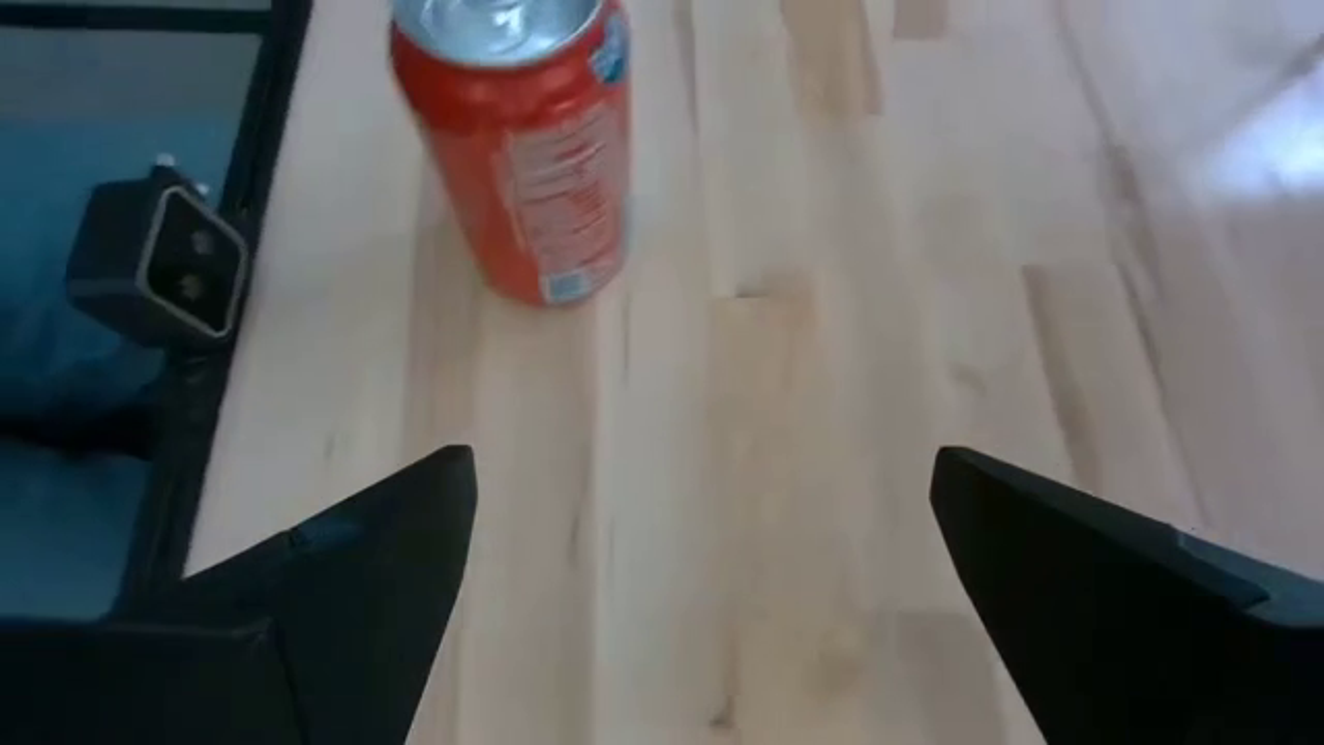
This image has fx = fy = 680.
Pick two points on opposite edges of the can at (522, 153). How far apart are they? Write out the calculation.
True span ≈ 5.7 cm
Opposite edges: (431, 153), (627, 153)
Apparent span = 627 - 431 = 196 px
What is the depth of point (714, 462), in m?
0.248
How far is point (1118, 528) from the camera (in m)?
0.075
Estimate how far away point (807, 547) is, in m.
0.238
